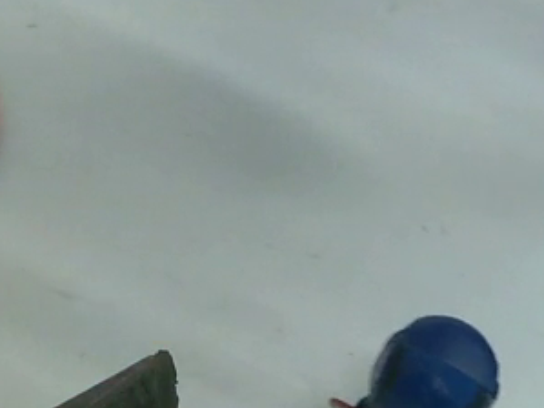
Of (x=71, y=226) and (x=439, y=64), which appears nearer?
(x=71, y=226)

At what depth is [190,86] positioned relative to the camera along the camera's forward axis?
37.8cm

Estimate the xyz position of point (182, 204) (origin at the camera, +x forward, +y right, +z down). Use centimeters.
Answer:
(34.3, -4.0, 0.1)

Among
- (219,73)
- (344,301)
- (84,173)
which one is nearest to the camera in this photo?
(344,301)

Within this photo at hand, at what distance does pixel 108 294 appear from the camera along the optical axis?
319 millimetres

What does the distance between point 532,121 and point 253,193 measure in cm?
15.7

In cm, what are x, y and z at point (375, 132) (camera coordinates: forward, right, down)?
(36.8, 5.4, -3.7)

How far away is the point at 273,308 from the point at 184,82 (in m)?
0.130

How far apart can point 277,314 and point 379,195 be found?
80mm

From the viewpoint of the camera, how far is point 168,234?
0.335 meters

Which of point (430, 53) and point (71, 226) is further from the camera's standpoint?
point (430, 53)

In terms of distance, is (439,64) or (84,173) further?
(439,64)

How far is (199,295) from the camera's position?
320 mm

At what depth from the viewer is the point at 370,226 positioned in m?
0.340

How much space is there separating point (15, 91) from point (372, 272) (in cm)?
19.2

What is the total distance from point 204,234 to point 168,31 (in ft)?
0.397

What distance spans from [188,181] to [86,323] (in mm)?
81

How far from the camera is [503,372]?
30.4 centimetres

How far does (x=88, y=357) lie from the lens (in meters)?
0.304

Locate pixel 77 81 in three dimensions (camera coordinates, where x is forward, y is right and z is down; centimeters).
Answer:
(37.6, -9.3, -5.9)

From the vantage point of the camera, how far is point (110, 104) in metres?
0.370

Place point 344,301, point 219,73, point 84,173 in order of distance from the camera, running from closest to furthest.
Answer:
point 344,301
point 84,173
point 219,73

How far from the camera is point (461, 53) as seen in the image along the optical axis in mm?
398
